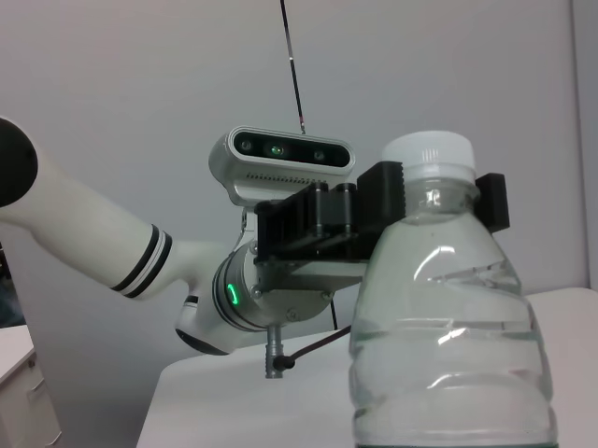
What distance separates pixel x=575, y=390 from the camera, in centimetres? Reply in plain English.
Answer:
The camera sees pixel x=575, y=390 at a depth of 56.3 cm.
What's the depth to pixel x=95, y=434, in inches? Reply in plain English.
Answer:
Pixel x=95, y=434 sits 31.2 in from the camera.
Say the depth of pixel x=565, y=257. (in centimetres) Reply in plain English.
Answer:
From the lens, pixel x=565, y=257 is about 78.7 cm away.
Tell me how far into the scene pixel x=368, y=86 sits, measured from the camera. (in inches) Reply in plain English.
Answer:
Seen from the camera, pixel x=368, y=86 lies at a depth of 28.2 in.
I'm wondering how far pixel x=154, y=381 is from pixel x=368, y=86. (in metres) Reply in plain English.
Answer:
The estimated distance from pixel x=154, y=381 to pixel x=368, y=86 is 0.485 m.
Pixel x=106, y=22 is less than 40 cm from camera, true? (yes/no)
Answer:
no
